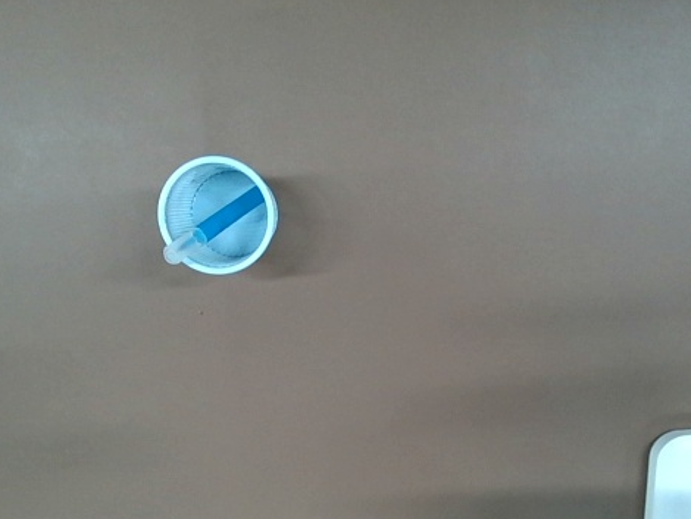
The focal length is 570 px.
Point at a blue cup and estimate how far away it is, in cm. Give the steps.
Pixel: (269, 208)
Opposite edges: (158, 215), (278, 215)
Apparent size = 278 - 158 = 120 px
Actual size: about 9.5 cm
Distance from the camera = focal length * actual size / apparent size = 570 * 9.5 / 120 = 45.1 cm
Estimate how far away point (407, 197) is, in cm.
53.1
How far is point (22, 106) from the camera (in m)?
0.510
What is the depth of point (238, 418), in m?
0.582
